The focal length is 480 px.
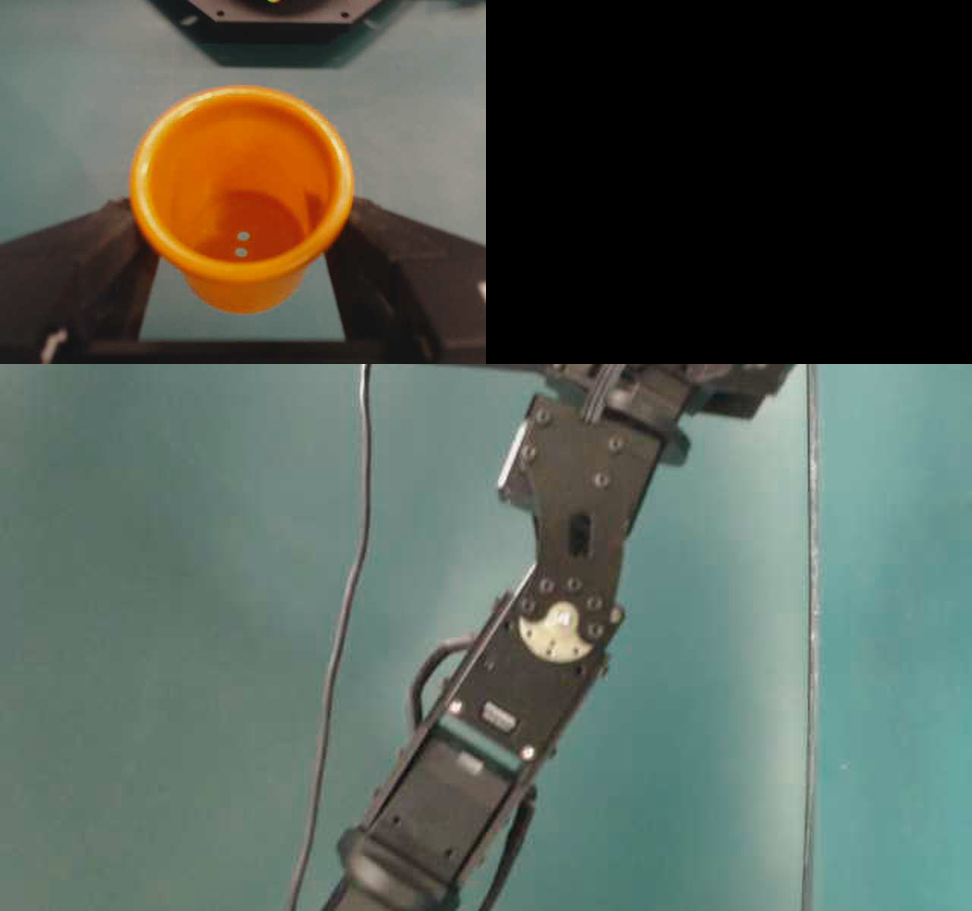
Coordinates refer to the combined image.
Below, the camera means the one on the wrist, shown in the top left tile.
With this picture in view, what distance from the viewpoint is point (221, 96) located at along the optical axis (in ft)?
0.431

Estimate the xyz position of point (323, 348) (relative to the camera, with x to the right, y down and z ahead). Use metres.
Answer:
(0.014, 0.026, 0.074)

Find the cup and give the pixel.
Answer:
[241,197]

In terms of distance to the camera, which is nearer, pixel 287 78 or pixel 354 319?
pixel 354 319

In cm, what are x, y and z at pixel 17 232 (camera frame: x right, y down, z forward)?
(-10.3, 2.5, 22.7)

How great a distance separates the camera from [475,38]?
0.283 metres

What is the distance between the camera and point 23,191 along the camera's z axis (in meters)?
0.240

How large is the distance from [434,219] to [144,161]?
0.163 metres

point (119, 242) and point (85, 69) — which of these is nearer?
point (119, 242)

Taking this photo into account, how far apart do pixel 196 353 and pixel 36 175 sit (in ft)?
0.645

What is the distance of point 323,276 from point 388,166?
6.8 cm

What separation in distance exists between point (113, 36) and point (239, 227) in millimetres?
174

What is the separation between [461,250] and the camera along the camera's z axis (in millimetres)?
86

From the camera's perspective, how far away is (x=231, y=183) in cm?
15.7

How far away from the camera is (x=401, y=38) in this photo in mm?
281

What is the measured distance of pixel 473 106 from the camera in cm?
26.0

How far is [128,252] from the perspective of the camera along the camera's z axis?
4.31 inches
